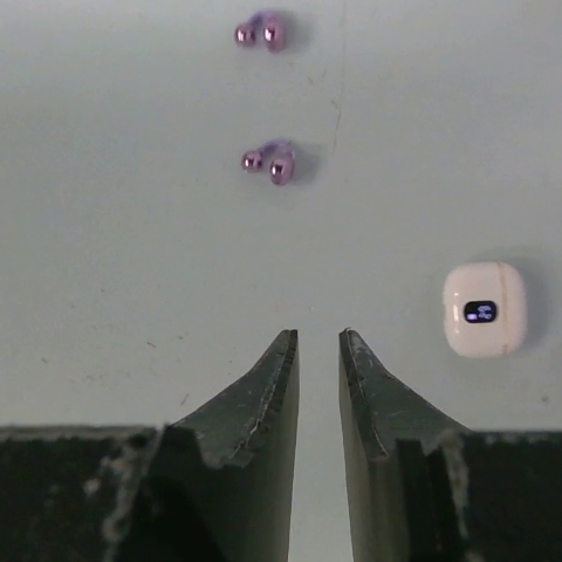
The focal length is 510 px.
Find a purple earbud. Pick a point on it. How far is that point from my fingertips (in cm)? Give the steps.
Where the fingertips would meet: at (318, 341), depth ≈ 14.9 cm
Purple earbud: at (273, 38), depth ≈ 28.5 cm
Ahead = object depth - fingertip depth = 28.5 - 14.9 = 13.6 cm
Right of the fingertips ≈ -2.6 cm
Down from the fingertips ≈ -15.6 cm
Total distance = √(ahead² + right² + down²) = √(13.6² + (-2.6)² + (-15.6)²) = 20.9 cm
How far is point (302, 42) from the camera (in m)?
0.294
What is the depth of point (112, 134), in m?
0.291
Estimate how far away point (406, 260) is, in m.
0.296
